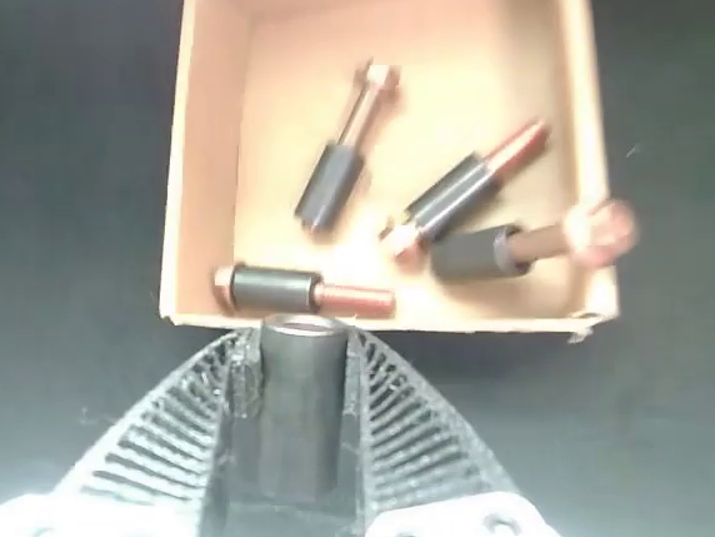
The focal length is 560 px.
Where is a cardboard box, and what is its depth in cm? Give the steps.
Position in the image: (491, 43)
Endpoints: (173, 148), (603, 148)
Span in the image = 603 - 173 = 430 px
Real span ~ 15.4 cm
Depth = focal length * real span / span in the image = 560 * 15.4 / 430 = 20.1 cm
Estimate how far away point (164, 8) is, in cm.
28.9
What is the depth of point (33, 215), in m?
0.300
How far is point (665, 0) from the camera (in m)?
0.205
